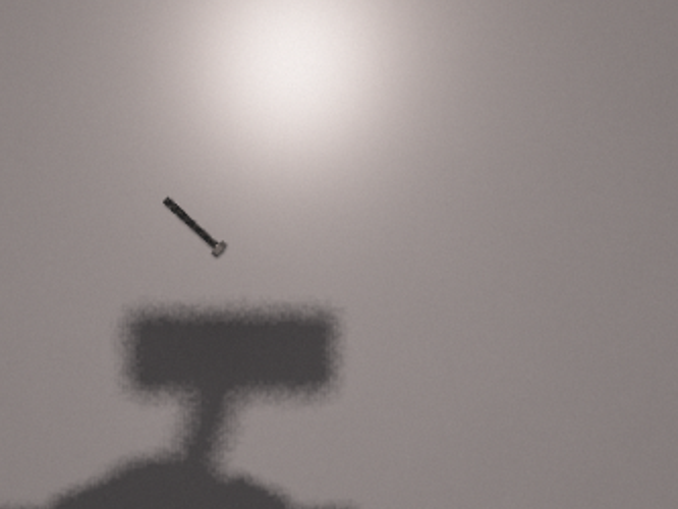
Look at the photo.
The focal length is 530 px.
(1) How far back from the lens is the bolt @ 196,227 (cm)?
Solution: 15.7
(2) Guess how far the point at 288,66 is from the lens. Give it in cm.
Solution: 15.9
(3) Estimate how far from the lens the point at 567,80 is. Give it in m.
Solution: 0.172
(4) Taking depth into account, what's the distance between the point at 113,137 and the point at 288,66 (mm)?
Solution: 56
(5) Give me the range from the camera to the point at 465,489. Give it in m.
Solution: 0.181
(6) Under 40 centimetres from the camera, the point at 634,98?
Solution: yes
